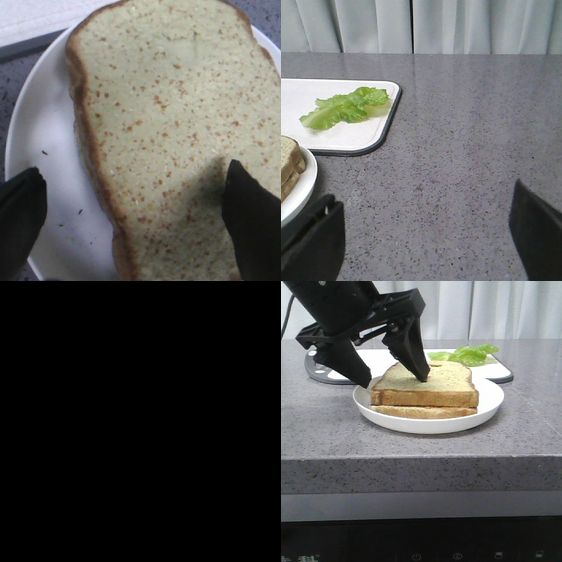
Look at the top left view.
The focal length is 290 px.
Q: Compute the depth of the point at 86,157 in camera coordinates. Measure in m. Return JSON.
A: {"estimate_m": 0.127}
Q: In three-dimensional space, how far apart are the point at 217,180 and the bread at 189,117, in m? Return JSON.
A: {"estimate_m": 0.031}
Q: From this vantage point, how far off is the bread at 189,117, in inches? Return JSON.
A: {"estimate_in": 5.1}
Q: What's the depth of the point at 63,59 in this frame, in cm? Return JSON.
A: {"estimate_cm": 13.9}
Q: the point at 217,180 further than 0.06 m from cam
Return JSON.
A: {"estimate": true}
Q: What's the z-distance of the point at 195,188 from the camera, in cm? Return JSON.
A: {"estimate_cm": 12.7}
